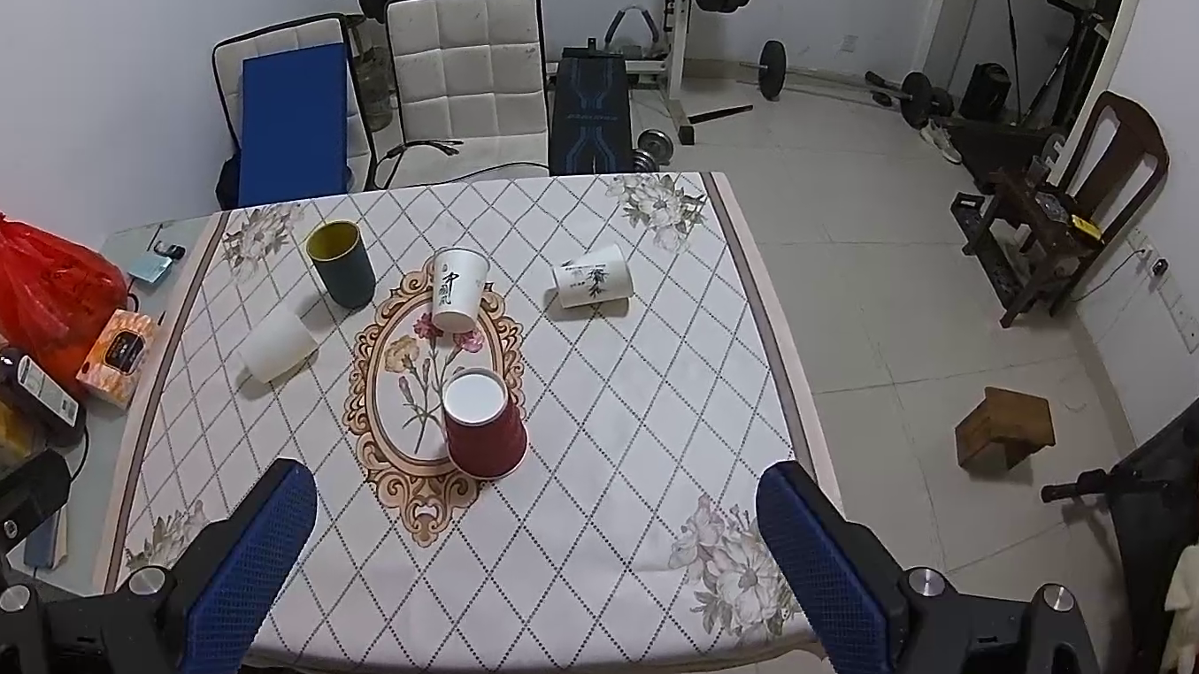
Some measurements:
viewer distance to the plain white cup located at (280, 341)	670 millimetres
the red cup located at (486, 433) span across	76 millimetres
measured depth of the dark green cup located at (339, 254)	700 millimetres
farther from viewpoint the printed white cup located at (461, 270) vs the red cup located at (486, 433)	the printed white cup
